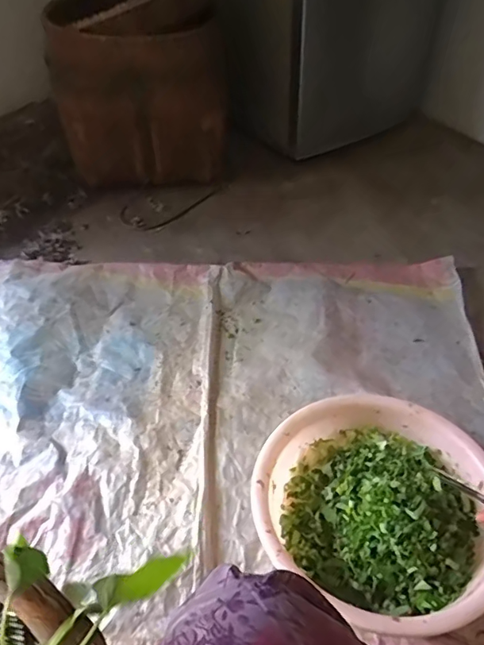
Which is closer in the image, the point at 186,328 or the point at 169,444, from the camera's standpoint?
the point at 169,444

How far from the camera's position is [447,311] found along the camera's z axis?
1116 millimetres

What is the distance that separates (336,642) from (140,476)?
0.593 meters

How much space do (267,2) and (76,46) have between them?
0.537 metres

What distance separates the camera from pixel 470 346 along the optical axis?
1058 millimetres

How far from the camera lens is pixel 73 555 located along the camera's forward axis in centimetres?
74.1

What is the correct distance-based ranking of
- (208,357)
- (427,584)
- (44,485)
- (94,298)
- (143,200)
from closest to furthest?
(427,584), (44,485), (208,357), (94,298), (143,200)

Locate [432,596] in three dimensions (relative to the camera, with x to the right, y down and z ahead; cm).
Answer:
(25.9, 37.2, 63.5)

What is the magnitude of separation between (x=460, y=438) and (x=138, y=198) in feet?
3.562

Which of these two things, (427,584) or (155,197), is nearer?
(427,584)

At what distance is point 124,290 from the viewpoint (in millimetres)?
1179

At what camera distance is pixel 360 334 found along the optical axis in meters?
1.074

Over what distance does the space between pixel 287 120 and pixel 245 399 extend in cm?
99.3

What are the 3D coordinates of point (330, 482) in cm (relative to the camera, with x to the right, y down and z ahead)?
(14.0, 25.3, 75.7)

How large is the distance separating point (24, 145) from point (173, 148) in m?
0.480

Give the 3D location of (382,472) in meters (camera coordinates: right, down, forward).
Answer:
(0.216, 0.232, 0.739)

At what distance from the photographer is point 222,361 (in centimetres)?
102.9

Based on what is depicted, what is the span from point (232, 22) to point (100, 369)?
3.904ft

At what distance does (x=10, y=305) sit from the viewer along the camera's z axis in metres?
1.101

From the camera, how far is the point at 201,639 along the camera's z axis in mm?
275

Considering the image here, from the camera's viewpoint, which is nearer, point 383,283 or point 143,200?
point 383,283

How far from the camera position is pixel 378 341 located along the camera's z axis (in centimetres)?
106.5

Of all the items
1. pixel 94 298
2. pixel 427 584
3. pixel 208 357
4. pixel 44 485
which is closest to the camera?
pixel 427 584
